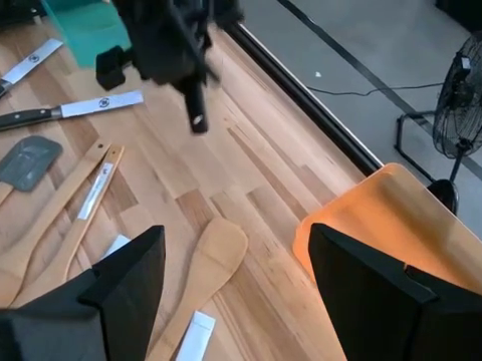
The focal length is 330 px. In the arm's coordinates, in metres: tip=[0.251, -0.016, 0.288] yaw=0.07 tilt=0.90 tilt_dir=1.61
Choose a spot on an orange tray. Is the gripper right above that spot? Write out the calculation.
Orange tray: pixel (388, 212)
Going straight down, the gripper lands at: (211, 332)
Gap right in the image ≈ 0.253 m
Gap up in the image ≈ 0.161 m
Image right, in the arm's axes = (cos(yaw), sin(yaw)) = (cos(0.07), sin(0.07)) = (0.998, 0.070)
Image up, in the arm's axes = (-sin(yaw), cos(yaw)) = (-0.070, 0.998)
Move = gap right * image right + gap up * image up = 0.253 * (0.998, 0.070) + 0.161 * (-0.070, 0.998) = (0.241, 0.178) m
Goal = tip + move = (0.251, -0.016) + (0.241, 0.178) = (0.492, 0.162) m
Distance to move = sqrt(0.241^2 + 0.178^2) = 0.300 m
Lined up (within 0.02 m)? 0.300 >= 0.02, so no
